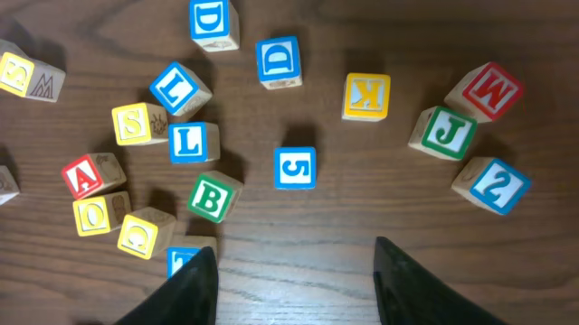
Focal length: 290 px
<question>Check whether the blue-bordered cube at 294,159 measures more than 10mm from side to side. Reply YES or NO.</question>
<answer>YES</answer>
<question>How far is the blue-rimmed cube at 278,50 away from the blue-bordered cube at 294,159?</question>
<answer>about 80mm</answer>
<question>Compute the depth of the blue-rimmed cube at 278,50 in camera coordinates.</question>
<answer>about 213mm</answer>
